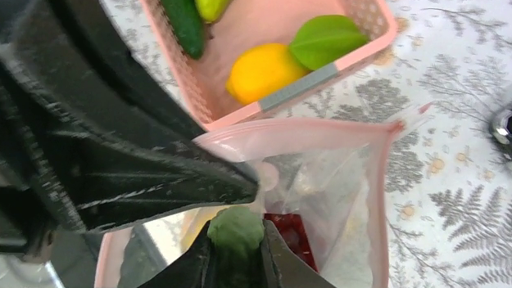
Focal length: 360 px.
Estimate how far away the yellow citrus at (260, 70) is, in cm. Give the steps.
Actual size ≈ 7.5 cm
Opposite edges: (226, 88), (291, 55)
Size in the image = √((291 − 226)² + (88 − 55)²) = 73 px
Distance = focal length × actual size / size in the image = 360 × 7.5 / 73 = 37.0 cm
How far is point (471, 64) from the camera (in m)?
0.383
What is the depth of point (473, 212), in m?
0.374
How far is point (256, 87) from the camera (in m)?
0.366
